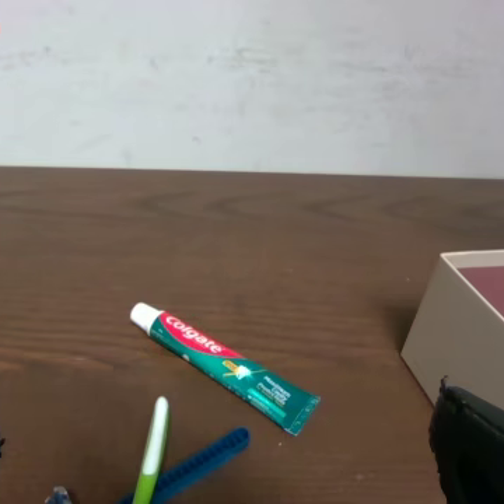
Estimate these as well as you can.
Q1. From fingertips to the toothpaste tube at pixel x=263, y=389, what's the distance?
a. 94 mm
b. 204 mm
A1. b. 204 mm

